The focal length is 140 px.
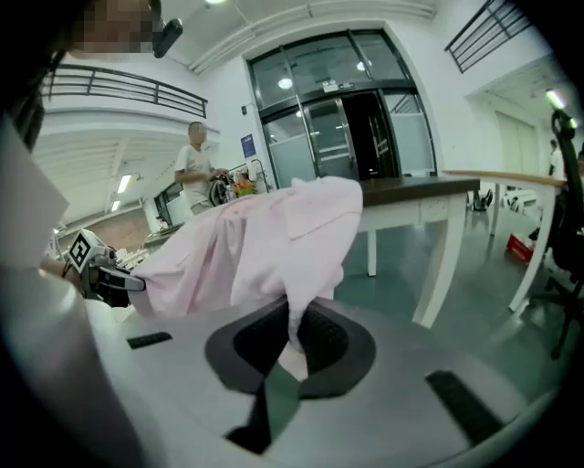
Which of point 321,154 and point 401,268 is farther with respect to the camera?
point 321,154

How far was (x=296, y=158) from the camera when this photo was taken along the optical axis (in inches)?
109.81

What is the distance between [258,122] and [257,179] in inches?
51.35

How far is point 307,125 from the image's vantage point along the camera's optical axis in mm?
2409

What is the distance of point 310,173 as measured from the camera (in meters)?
2.806

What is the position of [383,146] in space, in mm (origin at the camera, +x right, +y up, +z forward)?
(1936, 1734, 2360)

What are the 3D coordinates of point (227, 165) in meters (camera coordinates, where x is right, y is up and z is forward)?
(-1.519, 1.462, 2.893)

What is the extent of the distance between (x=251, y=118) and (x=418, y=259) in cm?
356.8

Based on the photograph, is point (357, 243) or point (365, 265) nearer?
point (365, 265)

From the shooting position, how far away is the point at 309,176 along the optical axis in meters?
2.839

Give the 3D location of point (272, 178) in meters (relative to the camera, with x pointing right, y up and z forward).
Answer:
(-0.443, 1.091, 2.909)

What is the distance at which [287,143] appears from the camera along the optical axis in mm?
2716

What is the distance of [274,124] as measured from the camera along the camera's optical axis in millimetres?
2652

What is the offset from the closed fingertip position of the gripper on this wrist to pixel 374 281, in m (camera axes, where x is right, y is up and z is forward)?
(0.644, -0.363, 0.832)

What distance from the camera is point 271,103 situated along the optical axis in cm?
250.7

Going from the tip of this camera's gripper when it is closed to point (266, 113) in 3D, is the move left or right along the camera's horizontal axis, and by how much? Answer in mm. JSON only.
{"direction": "left", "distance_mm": 557}

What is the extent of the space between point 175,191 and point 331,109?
5674 millimetres

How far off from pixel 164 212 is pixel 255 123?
18.490 feet

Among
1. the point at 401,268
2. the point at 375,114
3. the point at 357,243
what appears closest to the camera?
the point at 401,268

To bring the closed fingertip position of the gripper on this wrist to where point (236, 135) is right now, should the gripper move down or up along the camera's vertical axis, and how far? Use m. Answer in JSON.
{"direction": "up", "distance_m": 2.099}

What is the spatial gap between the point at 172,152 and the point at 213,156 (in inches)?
47.76

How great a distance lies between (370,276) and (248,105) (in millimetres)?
3636

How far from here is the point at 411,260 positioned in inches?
39.39

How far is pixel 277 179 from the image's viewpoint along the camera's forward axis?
10.039ft

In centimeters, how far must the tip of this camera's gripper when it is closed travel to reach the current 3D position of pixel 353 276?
115.7

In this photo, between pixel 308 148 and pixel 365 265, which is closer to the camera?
pixel 365 265

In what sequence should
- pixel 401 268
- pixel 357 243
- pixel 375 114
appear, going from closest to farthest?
pixel 401 268, pixel 357 243, pixel 375 114
